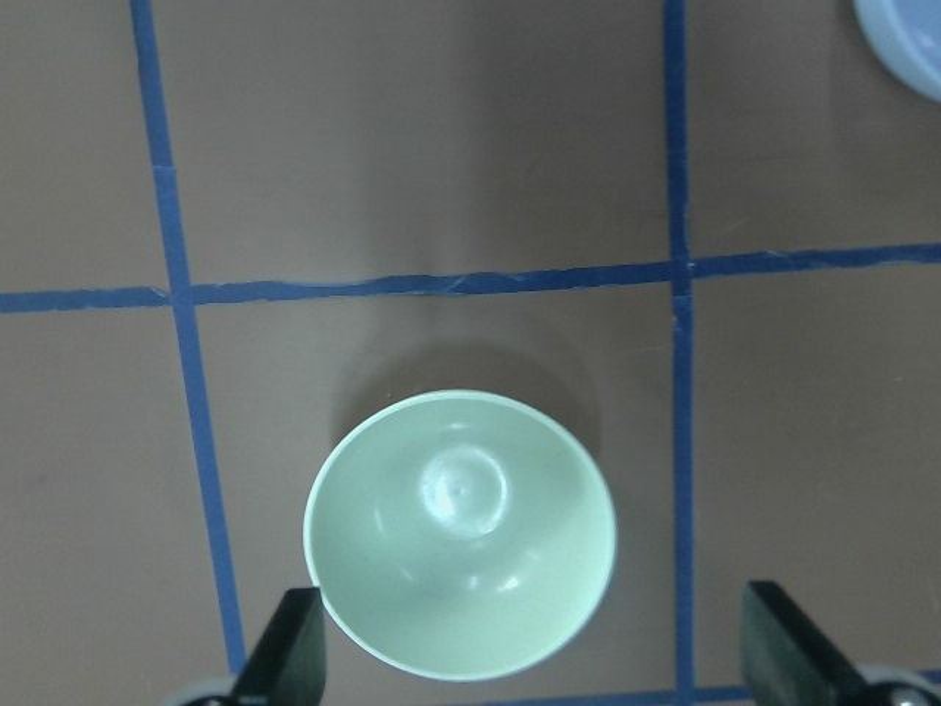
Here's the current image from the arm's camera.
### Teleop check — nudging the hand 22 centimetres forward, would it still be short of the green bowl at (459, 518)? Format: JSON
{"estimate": false}

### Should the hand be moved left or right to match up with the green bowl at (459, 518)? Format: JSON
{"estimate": "left"}

